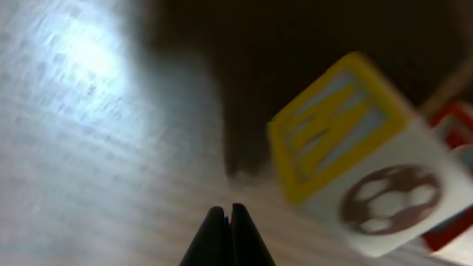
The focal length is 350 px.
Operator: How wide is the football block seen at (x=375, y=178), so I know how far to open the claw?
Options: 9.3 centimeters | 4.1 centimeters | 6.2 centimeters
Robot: 4.1 centimeters
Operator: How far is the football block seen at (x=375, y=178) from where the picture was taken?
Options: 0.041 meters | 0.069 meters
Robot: 0.069 meters
